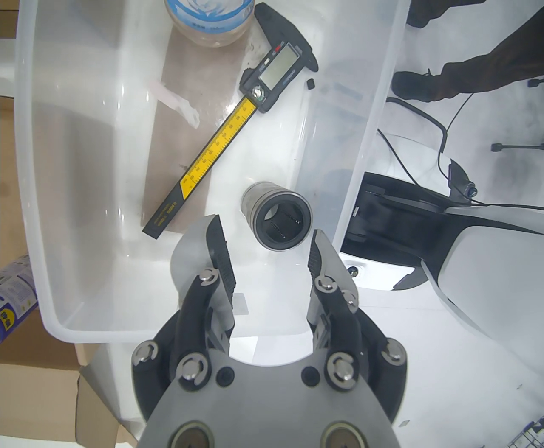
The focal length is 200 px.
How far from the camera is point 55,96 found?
153 millimetres

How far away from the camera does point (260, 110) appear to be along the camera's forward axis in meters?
0.19

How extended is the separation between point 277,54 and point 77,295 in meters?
0.25

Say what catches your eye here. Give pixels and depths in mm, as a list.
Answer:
- metal sleeve [276, 217]: 175 mm
- caliper [221, 139]: 187 mm

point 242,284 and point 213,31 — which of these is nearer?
point 213,31

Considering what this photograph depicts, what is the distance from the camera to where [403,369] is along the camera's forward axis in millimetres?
65

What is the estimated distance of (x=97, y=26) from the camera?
14.1 centimetres

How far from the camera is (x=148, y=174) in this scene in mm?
189

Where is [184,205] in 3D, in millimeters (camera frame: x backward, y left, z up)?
(-206, 86, 29)

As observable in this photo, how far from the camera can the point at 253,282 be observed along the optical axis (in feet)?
0.83

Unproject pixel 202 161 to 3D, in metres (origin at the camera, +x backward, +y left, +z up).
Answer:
(-0.189, 0.063, 0.068)

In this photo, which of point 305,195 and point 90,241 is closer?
point 90,241

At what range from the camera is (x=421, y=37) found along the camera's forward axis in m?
0.86

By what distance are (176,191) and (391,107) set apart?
1.15 m

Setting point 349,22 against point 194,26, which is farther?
point 349,22

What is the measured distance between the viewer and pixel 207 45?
158mm

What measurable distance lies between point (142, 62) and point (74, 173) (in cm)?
11.1

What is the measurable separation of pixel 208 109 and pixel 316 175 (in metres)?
0.12
